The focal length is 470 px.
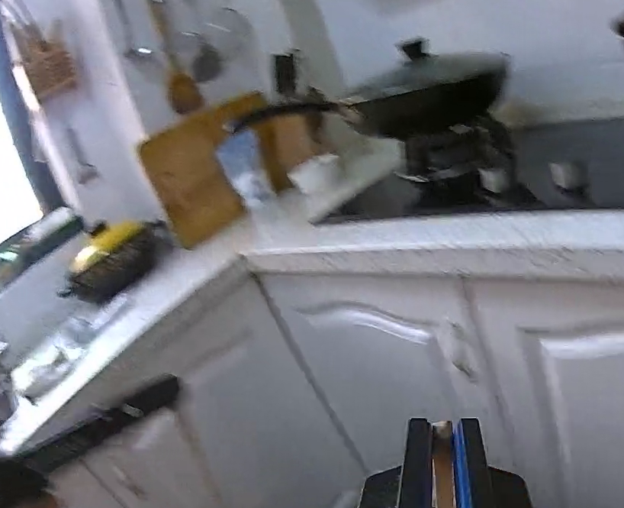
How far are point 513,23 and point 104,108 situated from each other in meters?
1.013

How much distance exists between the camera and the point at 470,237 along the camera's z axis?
0.517 metres

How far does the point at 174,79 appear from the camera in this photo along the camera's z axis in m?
1.077

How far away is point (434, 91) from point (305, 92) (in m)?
0.471

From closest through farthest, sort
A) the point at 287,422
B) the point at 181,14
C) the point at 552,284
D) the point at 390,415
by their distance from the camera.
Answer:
the point at 552,284, the point at 390,415, the point at 287,422, the point at 181,14

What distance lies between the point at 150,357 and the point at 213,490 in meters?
0.288

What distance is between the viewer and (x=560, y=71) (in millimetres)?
835

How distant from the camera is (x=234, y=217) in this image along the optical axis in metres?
1.137

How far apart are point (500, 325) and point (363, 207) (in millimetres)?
309

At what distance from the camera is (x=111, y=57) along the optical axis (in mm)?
991

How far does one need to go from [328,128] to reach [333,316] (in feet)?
1.807

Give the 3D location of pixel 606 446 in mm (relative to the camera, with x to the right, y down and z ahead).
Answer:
(402, 266, 521)

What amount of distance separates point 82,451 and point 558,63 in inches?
39.74

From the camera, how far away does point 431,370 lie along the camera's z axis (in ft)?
2.283

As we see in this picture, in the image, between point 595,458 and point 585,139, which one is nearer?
point 595,458

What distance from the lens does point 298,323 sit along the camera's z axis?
894 mm

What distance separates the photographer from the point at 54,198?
118.0 centimetres

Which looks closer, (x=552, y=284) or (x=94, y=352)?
(x=552, y=284)

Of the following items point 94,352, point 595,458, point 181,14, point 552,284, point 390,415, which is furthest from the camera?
point 181,14

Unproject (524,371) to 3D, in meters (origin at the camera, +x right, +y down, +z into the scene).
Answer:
(0.279, 0.155, 0.564)

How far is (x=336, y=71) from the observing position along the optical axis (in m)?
1.214

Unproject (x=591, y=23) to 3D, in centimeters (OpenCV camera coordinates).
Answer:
(51.3, -48.5, 73.6)

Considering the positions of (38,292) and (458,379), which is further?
(38,292)
